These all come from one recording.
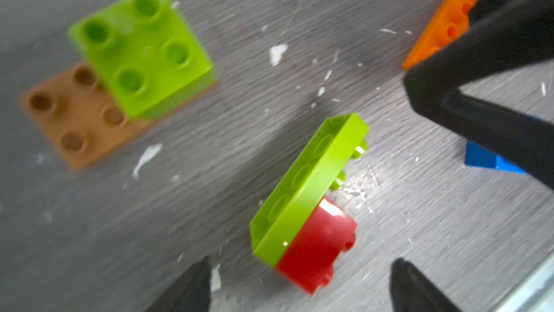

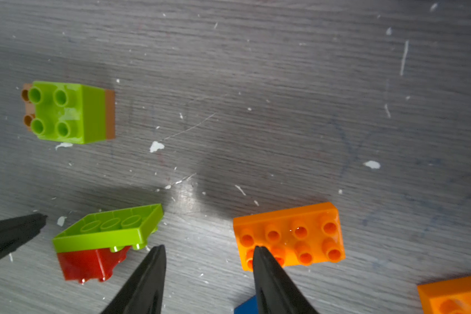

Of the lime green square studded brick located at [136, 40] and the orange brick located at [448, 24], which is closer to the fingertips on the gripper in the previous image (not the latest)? the lime green square studded brick
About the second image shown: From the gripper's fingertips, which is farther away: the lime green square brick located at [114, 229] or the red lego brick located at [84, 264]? the red lego brick
